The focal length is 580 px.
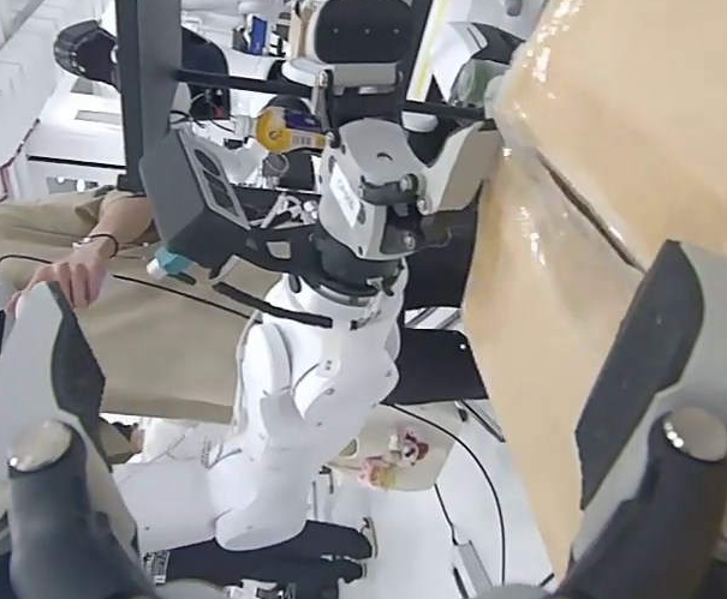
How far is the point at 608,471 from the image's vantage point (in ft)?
0.279

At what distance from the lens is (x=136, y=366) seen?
89.1 centimetres

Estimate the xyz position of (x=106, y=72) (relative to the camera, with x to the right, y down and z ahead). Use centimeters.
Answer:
(-72.8, -61.9, 157.7)

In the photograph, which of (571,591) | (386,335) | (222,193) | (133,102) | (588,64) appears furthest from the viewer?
(133,102)

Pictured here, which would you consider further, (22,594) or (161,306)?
(161,306)

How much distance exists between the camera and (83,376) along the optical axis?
10.2cm

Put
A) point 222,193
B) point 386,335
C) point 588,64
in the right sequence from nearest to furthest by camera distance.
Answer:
point 588,64, point 222,193, point 386,335

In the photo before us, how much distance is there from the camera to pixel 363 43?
30.4 centimetres

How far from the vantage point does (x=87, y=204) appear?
0.957m

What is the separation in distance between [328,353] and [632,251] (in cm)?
24.5

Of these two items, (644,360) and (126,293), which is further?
(126,293)

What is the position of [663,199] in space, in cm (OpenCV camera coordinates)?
(9.0, -2.8, 16.9)

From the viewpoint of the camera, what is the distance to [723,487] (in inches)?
2.87

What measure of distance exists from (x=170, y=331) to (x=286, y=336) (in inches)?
21.51

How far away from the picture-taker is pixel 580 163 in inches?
8.30

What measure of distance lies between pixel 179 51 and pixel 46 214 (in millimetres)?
343

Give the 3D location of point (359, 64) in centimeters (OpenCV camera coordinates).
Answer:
(-0.4, -12.7, 30.9)

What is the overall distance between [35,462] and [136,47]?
67.5 cm

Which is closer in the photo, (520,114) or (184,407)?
(520,114)

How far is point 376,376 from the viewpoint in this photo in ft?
1.372

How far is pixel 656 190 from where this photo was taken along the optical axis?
17.2 centimetres

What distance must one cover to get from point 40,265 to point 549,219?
2.915 ft

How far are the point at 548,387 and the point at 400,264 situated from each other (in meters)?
0.155
